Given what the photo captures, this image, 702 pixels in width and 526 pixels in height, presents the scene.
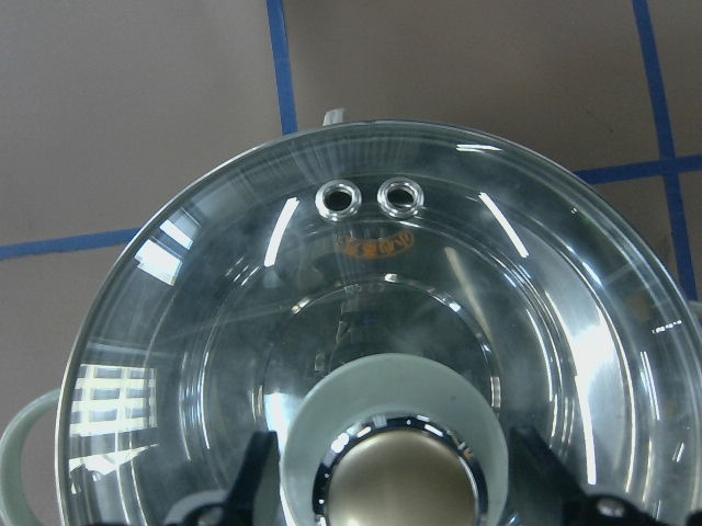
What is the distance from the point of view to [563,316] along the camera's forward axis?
201mm

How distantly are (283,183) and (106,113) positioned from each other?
199 mm

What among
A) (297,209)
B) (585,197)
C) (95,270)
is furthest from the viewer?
(95,270)

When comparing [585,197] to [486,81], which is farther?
[486,81]

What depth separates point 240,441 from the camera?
21.1 centimetres

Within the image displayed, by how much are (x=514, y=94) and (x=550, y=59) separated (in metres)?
0.033

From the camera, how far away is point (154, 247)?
0.628ft

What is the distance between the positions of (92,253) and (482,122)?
265 mm

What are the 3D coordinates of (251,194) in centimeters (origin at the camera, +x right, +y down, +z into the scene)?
(-4.2, -2.6, 19.9)

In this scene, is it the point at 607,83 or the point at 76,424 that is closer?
the point at 76,424

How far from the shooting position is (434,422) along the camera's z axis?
134 millimetres

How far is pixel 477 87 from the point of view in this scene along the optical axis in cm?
33.0

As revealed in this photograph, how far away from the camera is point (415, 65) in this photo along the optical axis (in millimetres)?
331

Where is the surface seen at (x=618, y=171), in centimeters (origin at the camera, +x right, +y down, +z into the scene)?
(16.8, -5.7, 32.7)

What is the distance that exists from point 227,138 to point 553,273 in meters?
0.224

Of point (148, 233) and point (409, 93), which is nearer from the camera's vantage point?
point (148, 233)

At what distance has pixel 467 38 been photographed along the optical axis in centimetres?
33.2

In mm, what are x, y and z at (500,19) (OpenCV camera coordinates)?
(94, -158, 332)

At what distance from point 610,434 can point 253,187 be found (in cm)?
16.9

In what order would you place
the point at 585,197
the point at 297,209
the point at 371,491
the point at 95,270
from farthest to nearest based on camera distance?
the point at 95,270 → the point at 297,209 → the point at 585,197 → the point at 371,491

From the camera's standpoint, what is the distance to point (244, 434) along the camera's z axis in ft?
0.694

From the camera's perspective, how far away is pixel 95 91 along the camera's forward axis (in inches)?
13.05

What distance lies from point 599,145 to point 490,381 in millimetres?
197
